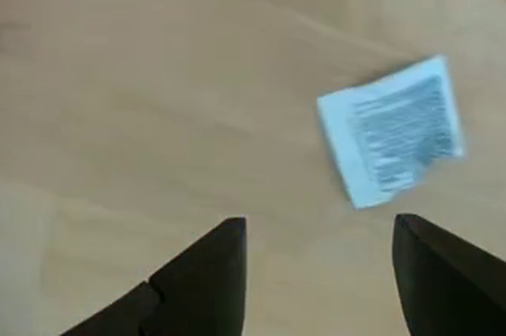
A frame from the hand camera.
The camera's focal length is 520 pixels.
Question: Is the width of the white wipe packet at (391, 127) shorter than 3.7 inches? Answer yes or no.
Answer: yes

Question: Does the white wipe packet have to shift right or left so it's in the horizontal middle of the photo?
Answer: left

